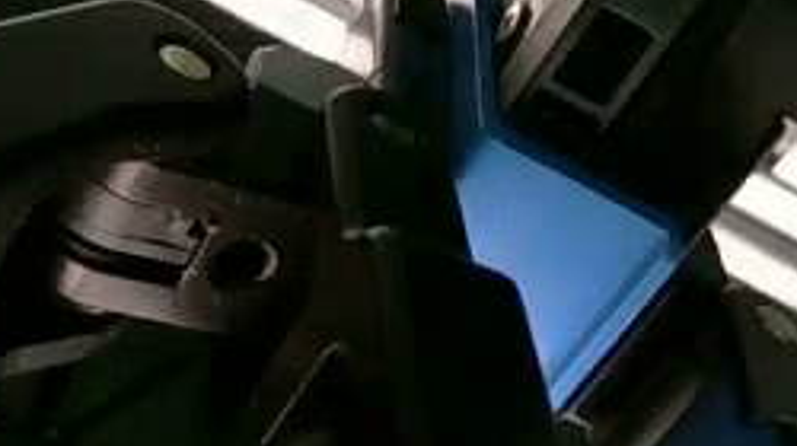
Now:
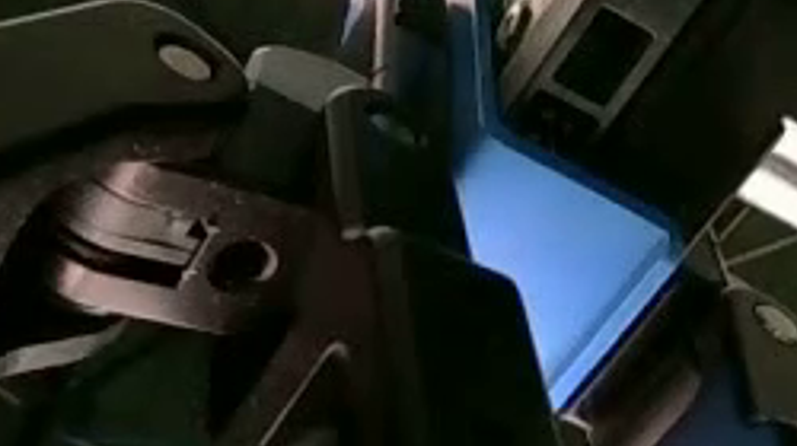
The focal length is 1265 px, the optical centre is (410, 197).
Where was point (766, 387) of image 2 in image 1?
on the gripper
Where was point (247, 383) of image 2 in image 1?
on the gripper
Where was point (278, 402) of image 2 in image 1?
on the gripper
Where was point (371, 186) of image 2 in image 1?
on the gripper
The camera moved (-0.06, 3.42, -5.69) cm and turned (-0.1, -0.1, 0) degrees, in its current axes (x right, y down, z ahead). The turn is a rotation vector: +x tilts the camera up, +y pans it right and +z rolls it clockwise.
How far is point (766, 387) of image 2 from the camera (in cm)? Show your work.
In image 1: it moves with the camera, so can't triangulate
Estimated depth ≈ 11.5 cm
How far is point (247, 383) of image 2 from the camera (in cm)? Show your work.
In image 1: it moves with the camera, so can't triangulate
Estimated depth ≈ 11.1 cm
